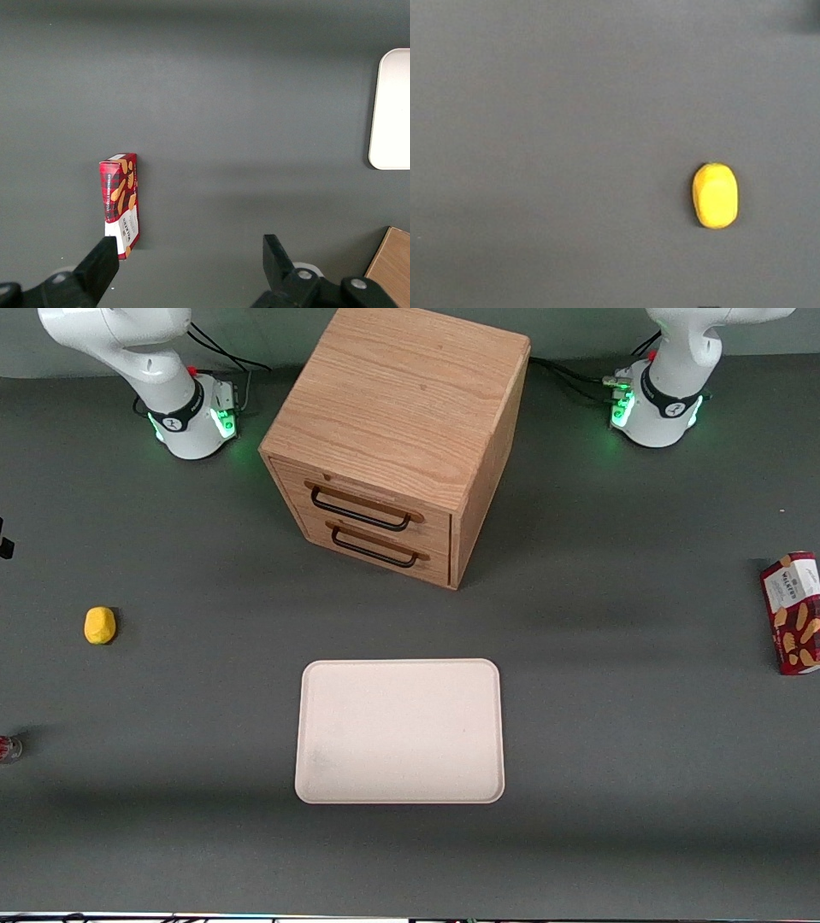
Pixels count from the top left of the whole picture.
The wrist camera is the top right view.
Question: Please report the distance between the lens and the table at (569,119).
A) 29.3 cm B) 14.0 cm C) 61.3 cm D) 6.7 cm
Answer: C)

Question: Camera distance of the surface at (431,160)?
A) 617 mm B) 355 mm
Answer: A)

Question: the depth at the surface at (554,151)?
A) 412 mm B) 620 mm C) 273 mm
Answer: B)

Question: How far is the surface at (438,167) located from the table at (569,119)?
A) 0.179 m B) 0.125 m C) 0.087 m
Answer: A)

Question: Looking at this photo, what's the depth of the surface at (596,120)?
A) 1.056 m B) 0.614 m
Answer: B)

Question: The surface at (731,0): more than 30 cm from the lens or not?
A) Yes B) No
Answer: A)

